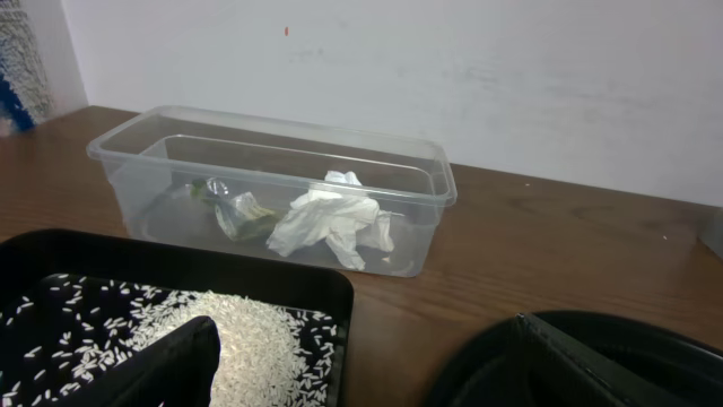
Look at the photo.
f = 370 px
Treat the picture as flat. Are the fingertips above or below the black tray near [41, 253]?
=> below
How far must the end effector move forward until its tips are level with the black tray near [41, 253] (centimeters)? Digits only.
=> 17.9
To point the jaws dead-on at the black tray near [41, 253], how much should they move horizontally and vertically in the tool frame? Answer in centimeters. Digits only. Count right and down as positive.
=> -26.5, 9.6
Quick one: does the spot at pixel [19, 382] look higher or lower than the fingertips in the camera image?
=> lower
